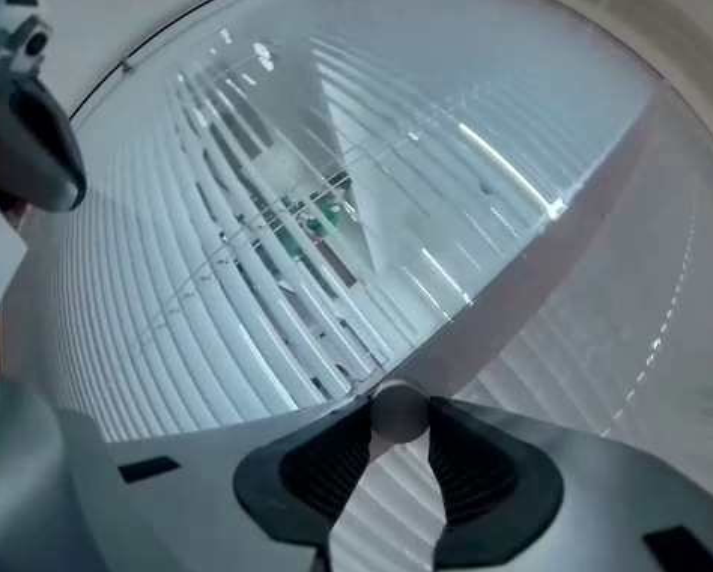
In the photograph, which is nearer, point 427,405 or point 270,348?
point 427,405

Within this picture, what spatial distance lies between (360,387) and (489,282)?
0.100 m

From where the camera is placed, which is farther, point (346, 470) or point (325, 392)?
point (325, 392)

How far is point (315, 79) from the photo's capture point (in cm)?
22.4

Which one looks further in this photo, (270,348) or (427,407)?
(270,348)

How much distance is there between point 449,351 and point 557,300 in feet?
0.283

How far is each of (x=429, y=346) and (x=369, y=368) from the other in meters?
0.038

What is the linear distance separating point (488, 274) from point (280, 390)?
15.5 cm

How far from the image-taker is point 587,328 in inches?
4.20

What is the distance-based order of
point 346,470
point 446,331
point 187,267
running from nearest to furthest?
1. point 346,470
2. point 446,331
3. point 187,267

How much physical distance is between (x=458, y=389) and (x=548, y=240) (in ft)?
0.379

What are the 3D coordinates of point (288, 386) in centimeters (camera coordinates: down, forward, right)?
(6.3, 13.8, -4.5)

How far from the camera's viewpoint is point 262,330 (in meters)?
0.152

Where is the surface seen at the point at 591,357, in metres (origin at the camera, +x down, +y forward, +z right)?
(0.051, 0.102, 0.159)

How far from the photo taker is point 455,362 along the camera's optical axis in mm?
113

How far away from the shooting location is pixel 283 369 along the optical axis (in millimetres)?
141

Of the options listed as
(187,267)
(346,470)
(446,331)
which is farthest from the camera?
(187,267)

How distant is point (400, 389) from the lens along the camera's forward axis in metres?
0.110

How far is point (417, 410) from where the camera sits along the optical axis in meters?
0.107

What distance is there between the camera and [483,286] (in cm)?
12.9

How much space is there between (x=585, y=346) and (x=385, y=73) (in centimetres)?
33.8

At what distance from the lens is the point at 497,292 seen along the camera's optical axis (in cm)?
11.8

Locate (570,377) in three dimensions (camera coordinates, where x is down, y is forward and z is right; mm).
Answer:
(63, 104, 139)
